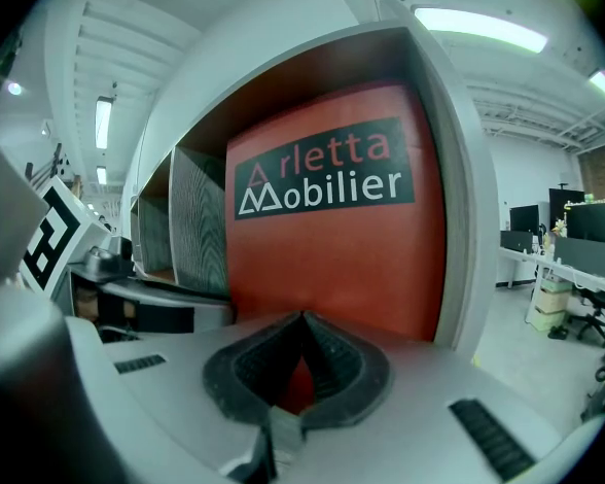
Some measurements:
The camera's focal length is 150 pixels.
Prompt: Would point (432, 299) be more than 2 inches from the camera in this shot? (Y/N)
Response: Y.

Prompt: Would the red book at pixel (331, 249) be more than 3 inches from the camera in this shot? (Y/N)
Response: Y.

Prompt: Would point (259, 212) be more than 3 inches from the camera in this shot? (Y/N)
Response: Y.

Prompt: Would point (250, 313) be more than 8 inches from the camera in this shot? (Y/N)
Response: N.

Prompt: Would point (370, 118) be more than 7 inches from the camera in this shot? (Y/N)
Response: N.

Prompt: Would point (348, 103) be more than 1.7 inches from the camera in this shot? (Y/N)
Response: Y.

